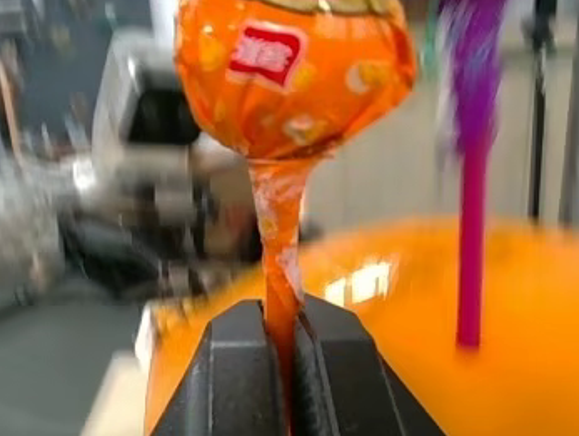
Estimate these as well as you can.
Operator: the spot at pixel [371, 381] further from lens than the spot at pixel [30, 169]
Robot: no
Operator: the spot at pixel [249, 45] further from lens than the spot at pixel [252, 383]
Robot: yes
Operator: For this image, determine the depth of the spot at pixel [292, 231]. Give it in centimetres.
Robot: ~8.8cm
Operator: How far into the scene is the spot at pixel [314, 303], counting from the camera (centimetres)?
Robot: ~9.1cm
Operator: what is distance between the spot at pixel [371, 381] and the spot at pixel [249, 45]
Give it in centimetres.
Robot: ~4.7cm
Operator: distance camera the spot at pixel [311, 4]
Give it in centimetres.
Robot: ~9.1cm
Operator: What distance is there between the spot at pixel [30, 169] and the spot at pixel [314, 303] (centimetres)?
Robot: ~28.4cm
